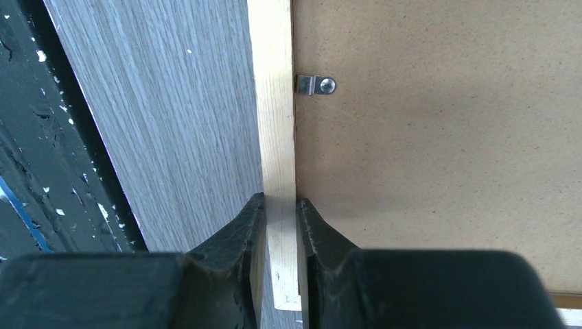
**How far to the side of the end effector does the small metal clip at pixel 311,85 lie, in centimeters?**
1.3 cm to the right

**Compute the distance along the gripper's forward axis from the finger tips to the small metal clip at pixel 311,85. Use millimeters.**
about 21 mm

